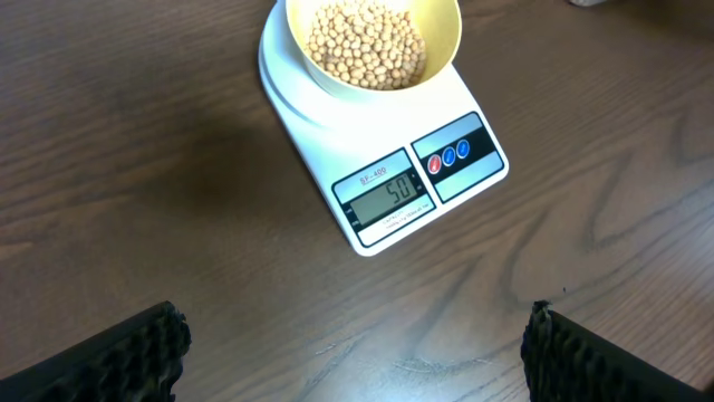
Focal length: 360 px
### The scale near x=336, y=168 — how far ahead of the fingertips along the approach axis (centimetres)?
18.7 centimetres

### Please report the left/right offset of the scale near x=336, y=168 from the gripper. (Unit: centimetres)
left by 1.8 centimetres

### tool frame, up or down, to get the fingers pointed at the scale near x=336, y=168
down

